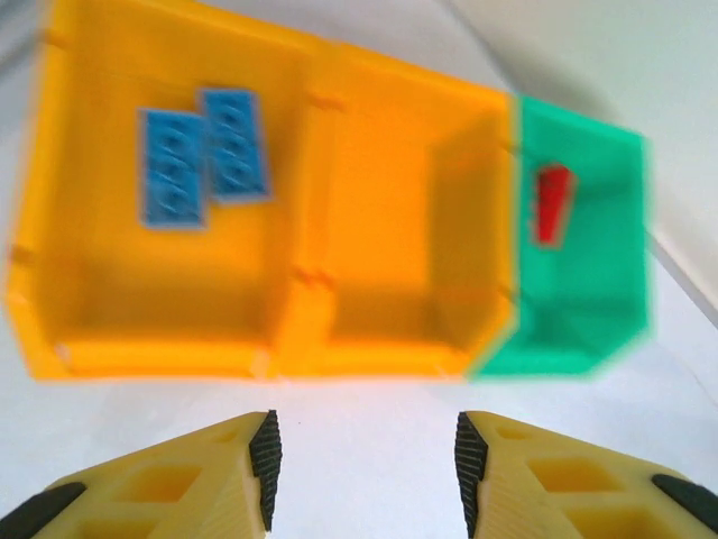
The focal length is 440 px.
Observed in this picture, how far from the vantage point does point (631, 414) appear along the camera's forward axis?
0.403 meters

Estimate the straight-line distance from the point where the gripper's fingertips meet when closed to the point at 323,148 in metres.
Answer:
0.158

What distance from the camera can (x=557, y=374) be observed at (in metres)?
0.326

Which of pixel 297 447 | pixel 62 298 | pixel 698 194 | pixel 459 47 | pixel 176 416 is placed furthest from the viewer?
pixel 698 194

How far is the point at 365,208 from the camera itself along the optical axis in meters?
0.306

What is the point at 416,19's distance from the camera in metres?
0.342

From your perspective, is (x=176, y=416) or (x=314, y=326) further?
(x=176, y=416)

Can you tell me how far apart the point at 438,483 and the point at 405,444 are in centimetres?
4.1

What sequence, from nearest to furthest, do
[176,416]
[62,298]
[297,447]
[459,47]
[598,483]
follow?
[598,483] → [62,298] → [176,416] → [297,447] → [459,47]

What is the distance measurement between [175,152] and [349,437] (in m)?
0.208

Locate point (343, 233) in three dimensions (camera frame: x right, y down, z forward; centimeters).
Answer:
(-1.1, -2.4, 29.9)

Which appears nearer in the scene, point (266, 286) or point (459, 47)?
point (266, 286)

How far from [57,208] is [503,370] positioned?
273mm

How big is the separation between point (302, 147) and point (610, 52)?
266 mm

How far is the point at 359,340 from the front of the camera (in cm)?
25.8

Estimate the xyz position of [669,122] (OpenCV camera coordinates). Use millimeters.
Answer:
(245, -116, 346)

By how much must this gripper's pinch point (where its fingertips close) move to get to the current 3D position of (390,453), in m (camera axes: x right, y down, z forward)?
(0.020, 0.094, 0.214)

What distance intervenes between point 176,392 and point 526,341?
261mm

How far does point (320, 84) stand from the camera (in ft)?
0.724

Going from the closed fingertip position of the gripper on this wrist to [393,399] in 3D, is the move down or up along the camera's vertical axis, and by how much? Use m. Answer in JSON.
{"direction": "down", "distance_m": 0.057}

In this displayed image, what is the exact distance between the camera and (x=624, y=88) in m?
0.344

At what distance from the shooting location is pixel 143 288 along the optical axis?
0.821ft

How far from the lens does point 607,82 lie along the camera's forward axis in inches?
13.69

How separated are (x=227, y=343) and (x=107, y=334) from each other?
56 mm

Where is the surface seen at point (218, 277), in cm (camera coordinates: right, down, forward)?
(-8.5, 0.5, 26.6)

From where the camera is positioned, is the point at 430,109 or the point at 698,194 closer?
the point at 430,109

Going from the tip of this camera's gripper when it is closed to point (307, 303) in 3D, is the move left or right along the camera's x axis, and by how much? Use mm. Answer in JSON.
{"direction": "left", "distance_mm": 26}
